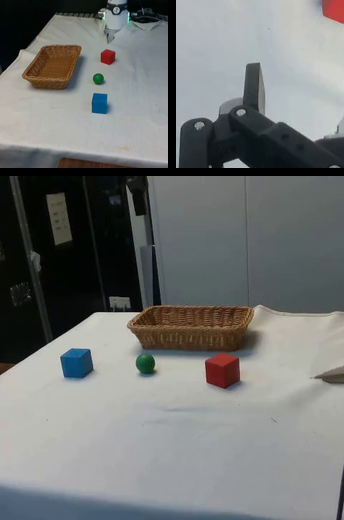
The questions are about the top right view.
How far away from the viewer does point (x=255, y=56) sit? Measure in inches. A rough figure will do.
It's roughly 26 in from the lens.

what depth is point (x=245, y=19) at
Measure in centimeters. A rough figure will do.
It's 63 cm away.

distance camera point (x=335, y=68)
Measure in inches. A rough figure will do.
It's 26 in away.

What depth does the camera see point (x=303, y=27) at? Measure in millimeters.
Maybe 630 mm.

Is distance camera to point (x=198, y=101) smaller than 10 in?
no

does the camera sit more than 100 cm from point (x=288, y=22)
no

